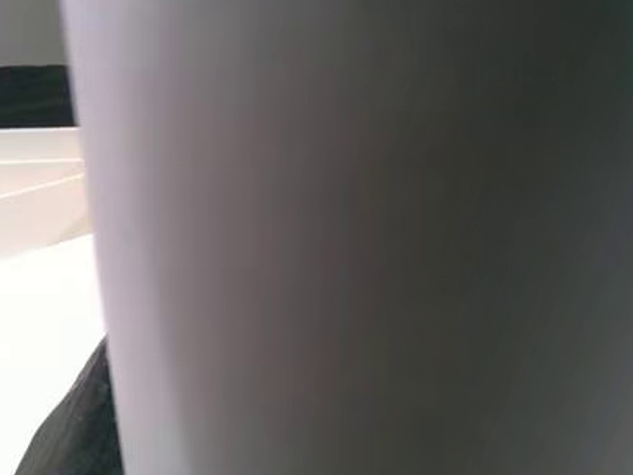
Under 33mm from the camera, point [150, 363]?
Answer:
nope
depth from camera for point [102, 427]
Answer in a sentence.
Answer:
The distance from the camera to point [102, 427] is 70mm.
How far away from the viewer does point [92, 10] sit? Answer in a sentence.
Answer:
The camera is separated from point [92, 10] by 57mm.
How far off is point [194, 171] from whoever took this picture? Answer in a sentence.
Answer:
From the lens, point [194, 171] is about 54mm away.
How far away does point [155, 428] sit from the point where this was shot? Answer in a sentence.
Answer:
The distance between the lens and point [155, 428] is 64mm.
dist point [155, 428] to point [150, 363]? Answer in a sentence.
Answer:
Taking depth into account, point [155, 428] and point [150, 363] are 7mm apart.
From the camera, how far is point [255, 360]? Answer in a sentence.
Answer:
In this image, the depth of point [255, 360] is roughly 57mm.
